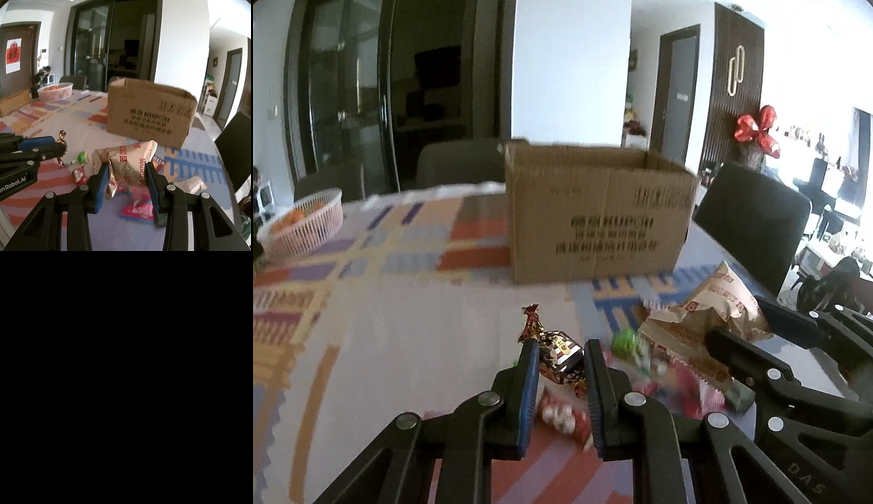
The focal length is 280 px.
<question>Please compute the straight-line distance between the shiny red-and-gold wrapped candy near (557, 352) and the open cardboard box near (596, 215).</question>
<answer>8.0 inches.</answer>
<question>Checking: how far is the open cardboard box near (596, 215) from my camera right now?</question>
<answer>11.8 inches.</answer>
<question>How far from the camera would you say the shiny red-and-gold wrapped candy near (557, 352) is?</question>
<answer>4.6 inches.</answer>
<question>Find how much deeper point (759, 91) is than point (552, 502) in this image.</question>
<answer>68.4 inches.</answer>
